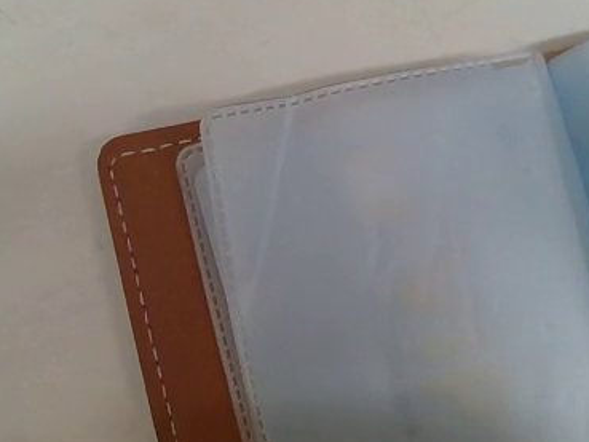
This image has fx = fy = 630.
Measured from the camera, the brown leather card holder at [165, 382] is 3.9 in away.
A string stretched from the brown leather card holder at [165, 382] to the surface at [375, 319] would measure 1.4 in.
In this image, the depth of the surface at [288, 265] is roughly 3.8 in.
